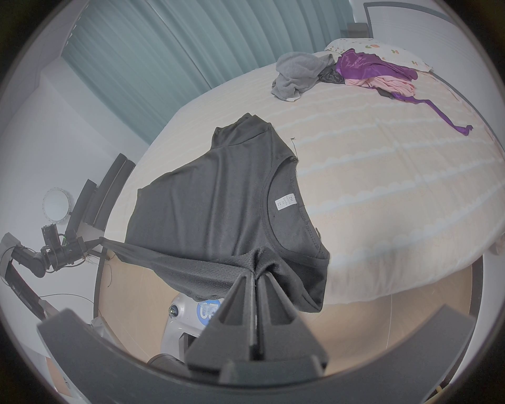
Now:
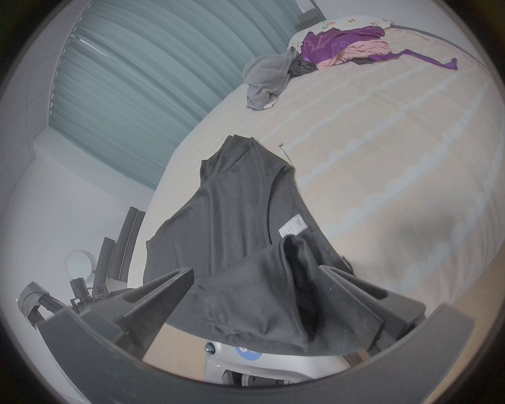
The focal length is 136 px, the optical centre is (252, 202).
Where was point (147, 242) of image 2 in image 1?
[139, 190]
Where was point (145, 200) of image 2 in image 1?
[136, 149]
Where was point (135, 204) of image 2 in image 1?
[125, 152]
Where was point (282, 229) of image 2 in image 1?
[278, 200]
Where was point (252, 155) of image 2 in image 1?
[266, 137]
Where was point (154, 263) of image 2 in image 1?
[145, 210]
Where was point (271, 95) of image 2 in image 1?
[296, 90]
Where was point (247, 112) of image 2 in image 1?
[270, 97]
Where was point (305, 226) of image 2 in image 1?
[295, 202]
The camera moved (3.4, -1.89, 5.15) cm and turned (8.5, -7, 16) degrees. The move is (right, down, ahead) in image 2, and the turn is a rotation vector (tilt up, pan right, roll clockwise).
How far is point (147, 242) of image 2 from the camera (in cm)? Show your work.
In image 1: (139, 190)
Lens distortion: too large to triangulate
Depth ≈ 47.1 cm
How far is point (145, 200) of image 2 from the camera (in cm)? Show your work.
In image 1: (136, 149)
Lens distortion: too large to triangulate
Depth ≈ 211.9 cm
